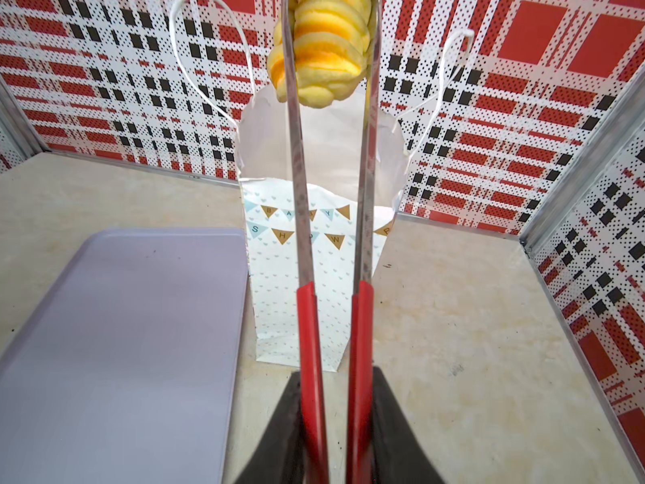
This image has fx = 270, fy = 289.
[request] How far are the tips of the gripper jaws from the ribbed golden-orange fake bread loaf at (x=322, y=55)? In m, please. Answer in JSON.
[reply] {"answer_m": 0.136}
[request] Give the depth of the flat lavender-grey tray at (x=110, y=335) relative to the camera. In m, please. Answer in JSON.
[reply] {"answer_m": 0.356}
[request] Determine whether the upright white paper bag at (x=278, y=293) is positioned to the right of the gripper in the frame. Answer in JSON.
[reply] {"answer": false}
